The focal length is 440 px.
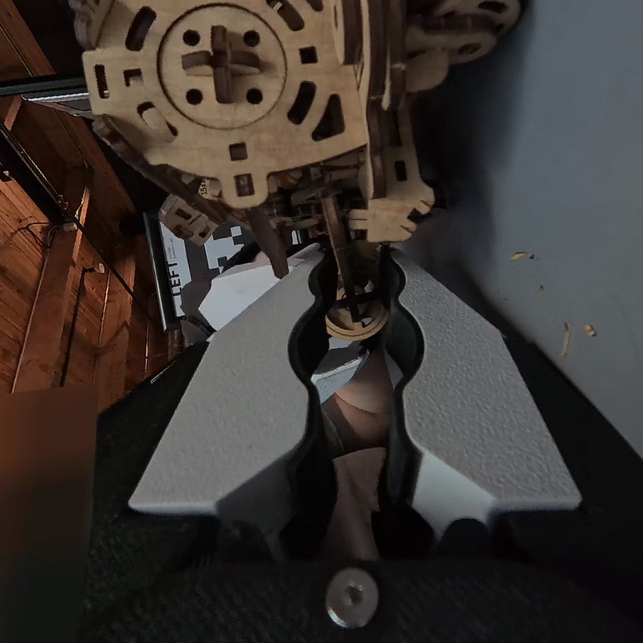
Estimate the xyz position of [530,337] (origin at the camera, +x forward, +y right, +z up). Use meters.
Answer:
(0.098, 0.049, -0.003)

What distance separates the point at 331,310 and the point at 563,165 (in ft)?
0.264

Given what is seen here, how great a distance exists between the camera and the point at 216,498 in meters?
0.068

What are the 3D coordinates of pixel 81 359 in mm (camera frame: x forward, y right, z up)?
(5196, -2613, -395)

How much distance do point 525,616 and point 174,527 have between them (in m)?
0.046

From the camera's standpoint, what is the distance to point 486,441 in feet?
0.236

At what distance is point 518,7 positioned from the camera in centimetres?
6.8

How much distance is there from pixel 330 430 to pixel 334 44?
30.1 centimetres

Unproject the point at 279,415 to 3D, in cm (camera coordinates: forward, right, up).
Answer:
(8.0, -0.7, -1.6)

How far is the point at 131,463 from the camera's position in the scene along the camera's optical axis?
0.074 meters

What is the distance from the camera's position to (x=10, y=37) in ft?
14.536

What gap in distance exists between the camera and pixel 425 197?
0.091m

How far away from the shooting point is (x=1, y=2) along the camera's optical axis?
4.186 m

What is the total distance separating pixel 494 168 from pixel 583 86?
35 mm

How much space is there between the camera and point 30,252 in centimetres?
472.4

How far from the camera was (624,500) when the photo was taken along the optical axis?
0.062 m

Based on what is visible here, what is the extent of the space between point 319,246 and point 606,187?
86 millimetres
